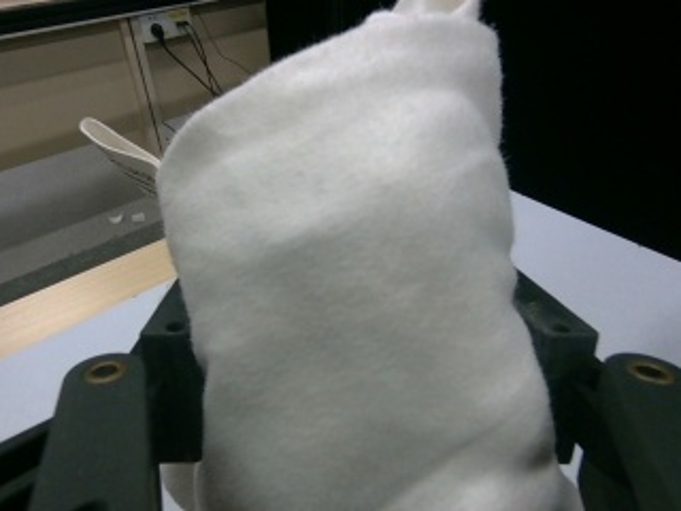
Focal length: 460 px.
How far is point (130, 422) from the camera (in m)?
0.06
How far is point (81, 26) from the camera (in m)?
1.39
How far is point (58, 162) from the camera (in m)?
1.67
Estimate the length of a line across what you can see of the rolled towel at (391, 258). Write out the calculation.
Real size ≈ 4.9 cm
Edges: (176, 266), (510, 254)
Size in pixels = √((510 − 176)² + (266 − 254)²) = 334 px
